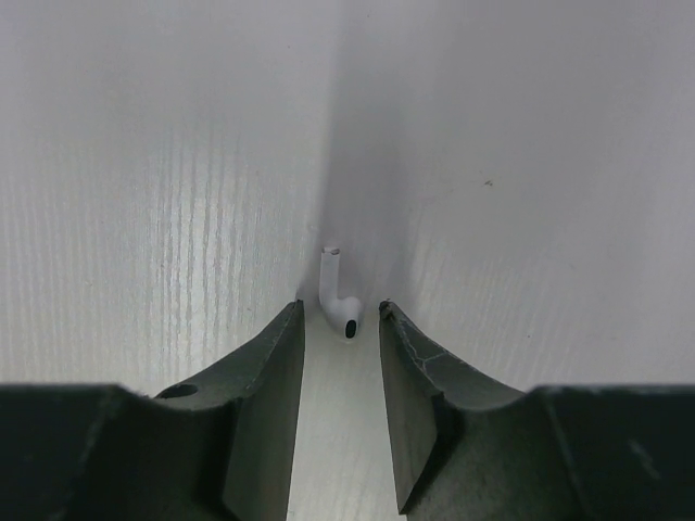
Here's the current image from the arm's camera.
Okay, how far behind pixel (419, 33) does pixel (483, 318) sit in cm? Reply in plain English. Around 2.7 centimetres deeper.
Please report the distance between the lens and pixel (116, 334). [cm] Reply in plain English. It's 15.3 centimetres away.
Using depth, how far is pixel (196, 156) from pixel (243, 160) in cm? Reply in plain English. The distance is about 1.5 centimetres.
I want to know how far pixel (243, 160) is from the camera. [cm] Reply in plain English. That's 13.8 centimetres.
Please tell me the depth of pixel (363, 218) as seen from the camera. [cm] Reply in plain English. Somewhere near 14.4 centimetres.
